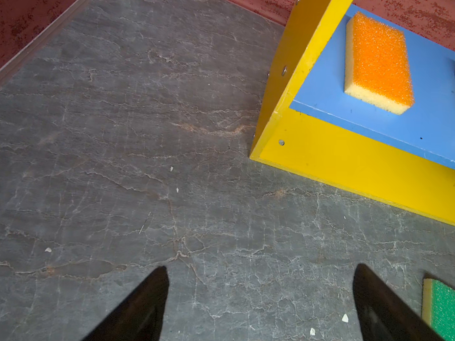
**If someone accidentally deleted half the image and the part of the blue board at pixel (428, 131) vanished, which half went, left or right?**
Right

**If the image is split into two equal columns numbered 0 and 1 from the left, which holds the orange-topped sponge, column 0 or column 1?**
Column 1

